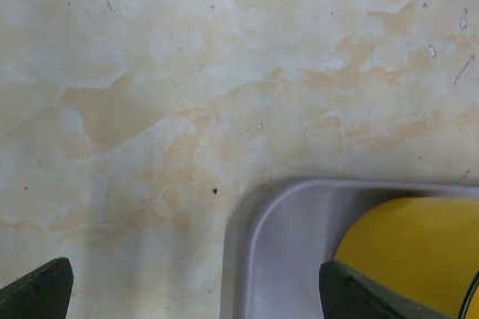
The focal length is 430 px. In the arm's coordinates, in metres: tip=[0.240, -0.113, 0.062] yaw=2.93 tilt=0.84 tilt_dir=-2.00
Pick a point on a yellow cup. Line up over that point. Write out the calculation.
Yellow cup: pixel (462, 257)
Spot straight below the gripper: (171, 252)
Gap right in the image ≈ 0.084 m
Gap up in the image ≈ 0.006 m
Image right, in the arm's axes = (cos(yaw), sin(yaw)) = (cos(2.93), sin(2.93)) = (-0.978, 0.210)
Image up, in the arm's axes = (-sin(yaw), cos(yaw)) = (-0.210, -0.978)
Move = gap right * image right + gap up * image up = 0.084 * (-0.978, 0.210) + 0.006 * (-0.210, -0.978) = (-0.083, 0.012) m
Target = tip + move = (0.240, -0.113) + (-0.083, 0.012) = (0.157, -0.101) m
Length of the move = sqrt((-0.083)^2 + 0.012^2) = 0.084 m
Already lined up (within 0.02 m)? 0.084 >= 0.02, so no
